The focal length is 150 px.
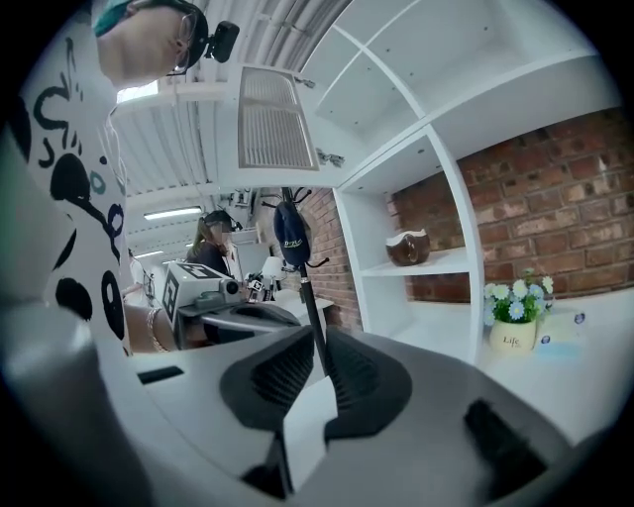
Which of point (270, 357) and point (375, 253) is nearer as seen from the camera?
point (270, 357)

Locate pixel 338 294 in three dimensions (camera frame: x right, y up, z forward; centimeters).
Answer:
(13.2, -29.3, 102.7)

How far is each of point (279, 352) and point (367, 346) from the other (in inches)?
1.82

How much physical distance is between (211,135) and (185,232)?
9.622 ft

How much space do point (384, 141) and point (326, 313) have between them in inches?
47.52

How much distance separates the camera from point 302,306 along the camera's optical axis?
1064 millimetres

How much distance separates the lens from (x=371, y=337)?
0.268ft

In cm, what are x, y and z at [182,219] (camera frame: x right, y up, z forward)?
(-334.7, 82.8, 285.0)

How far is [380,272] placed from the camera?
345mm

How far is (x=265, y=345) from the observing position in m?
0.069

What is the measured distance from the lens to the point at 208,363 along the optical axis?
1.62 inches

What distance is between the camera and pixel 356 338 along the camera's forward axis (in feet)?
0.271

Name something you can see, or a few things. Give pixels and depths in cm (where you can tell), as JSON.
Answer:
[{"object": "flowers", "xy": [512, 317]}, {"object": "coat stand", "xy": [303, 288], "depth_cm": 70.5}, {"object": "shelf", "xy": [421, 269], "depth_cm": 25.4}, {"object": "cup", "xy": [406, 248], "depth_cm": 27.5}]

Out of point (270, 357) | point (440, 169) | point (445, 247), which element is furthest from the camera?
point (445, 247)

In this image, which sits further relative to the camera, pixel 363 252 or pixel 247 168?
pixel 363 252

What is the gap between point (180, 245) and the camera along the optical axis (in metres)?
3.210

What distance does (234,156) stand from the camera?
0.285 meters

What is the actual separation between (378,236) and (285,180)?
1.049ft
